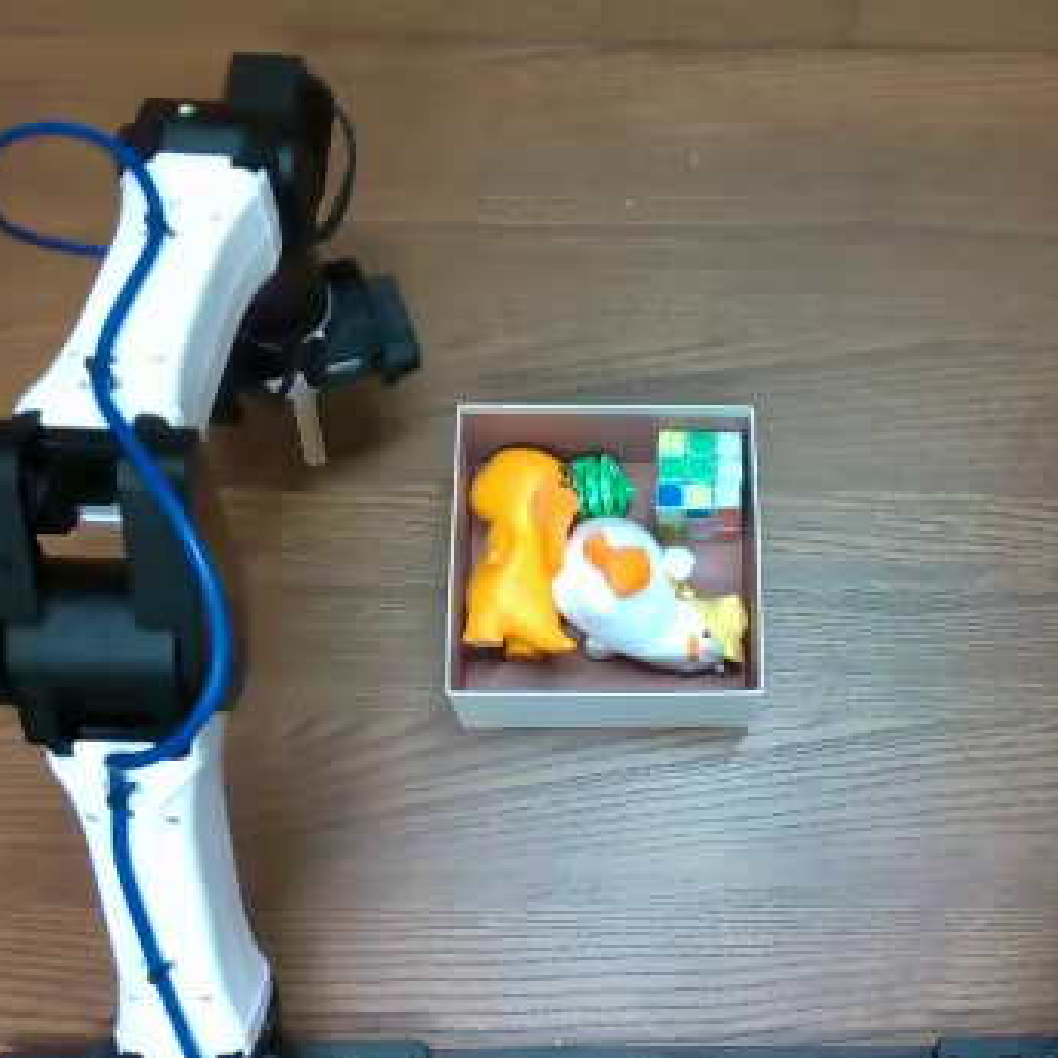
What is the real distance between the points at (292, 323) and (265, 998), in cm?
36.1
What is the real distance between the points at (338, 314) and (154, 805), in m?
0.355
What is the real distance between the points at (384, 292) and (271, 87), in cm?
16.1
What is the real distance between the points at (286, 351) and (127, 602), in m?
0.294
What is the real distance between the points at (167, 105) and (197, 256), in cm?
11.7
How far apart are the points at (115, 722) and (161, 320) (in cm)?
16.7
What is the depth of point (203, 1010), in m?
0.648
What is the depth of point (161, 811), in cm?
58.8
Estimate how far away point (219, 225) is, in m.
0.616
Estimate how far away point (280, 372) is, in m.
0.821
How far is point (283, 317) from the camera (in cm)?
78.4
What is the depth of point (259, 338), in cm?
79.5
